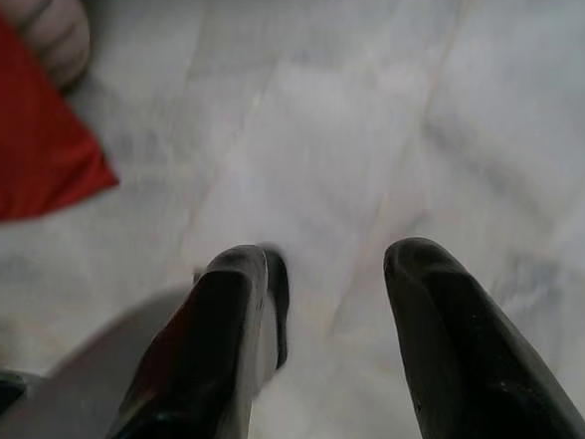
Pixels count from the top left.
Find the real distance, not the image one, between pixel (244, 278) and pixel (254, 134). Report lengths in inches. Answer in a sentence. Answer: In the real scene, pixel (244, 278) and pixel (254, 134) are separated by 22.6 inches, point to point.
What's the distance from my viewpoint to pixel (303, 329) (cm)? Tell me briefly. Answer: In camera coordinates, pixel (303, 329) has a depth of 62.5 centimeters.
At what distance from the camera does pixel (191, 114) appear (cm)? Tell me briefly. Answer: The camera sees pixel (191, 114) at a depth of 65.6 centimeters.
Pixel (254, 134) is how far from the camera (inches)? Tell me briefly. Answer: The z-distance from the camera to pixel (254, 134) is 24.8 inches.
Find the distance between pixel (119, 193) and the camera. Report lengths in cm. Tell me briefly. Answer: Looking through the camera, pixel (119, 193) is about 66.1 centimeters away.
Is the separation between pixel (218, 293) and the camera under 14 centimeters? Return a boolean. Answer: True
